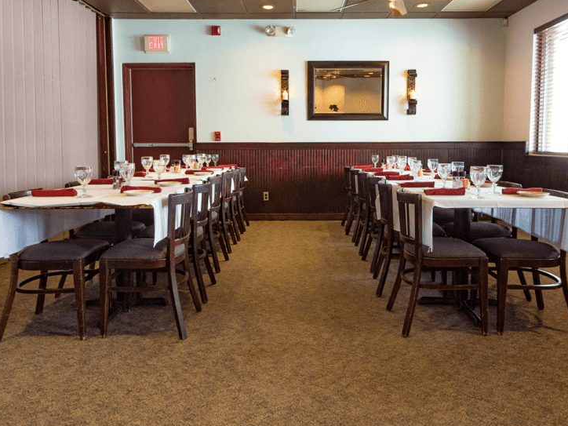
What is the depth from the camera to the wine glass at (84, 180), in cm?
273.6
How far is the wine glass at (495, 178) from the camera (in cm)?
278.3
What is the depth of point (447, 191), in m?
2.84
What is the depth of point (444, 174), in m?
3.15
